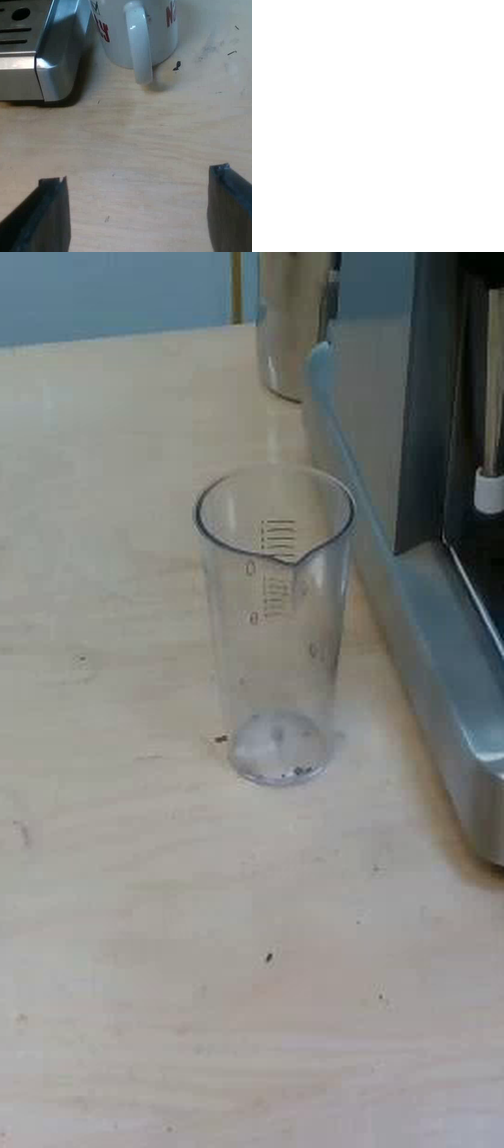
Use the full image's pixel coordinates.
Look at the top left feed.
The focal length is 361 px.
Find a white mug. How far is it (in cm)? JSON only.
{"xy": [134, 18], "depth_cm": 29.1}
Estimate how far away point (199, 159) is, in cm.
29.9
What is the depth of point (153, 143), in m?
0.314
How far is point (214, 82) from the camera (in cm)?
34.3
